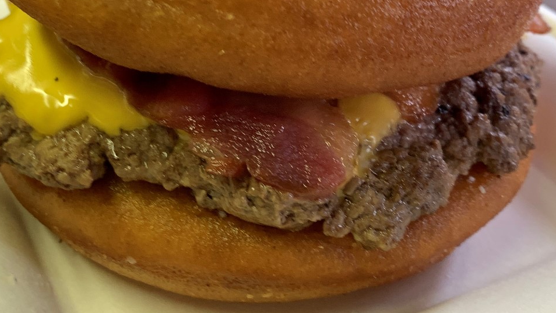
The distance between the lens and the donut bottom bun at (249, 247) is 0.168 m.
